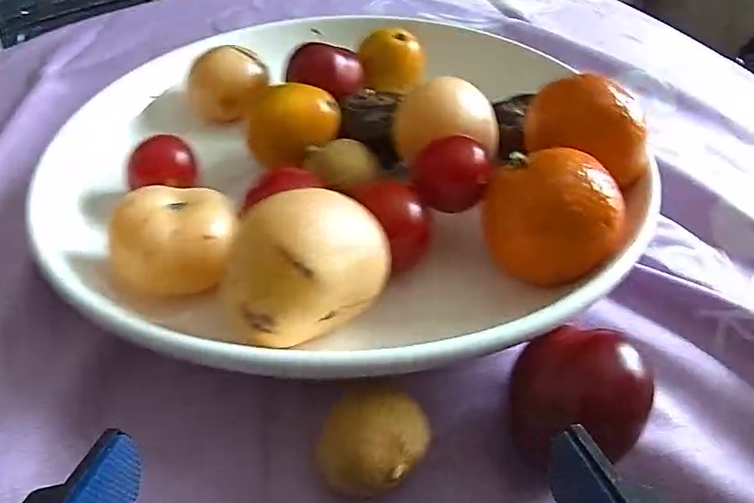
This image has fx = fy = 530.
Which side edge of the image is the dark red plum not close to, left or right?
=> Left
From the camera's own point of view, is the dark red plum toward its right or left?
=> Right
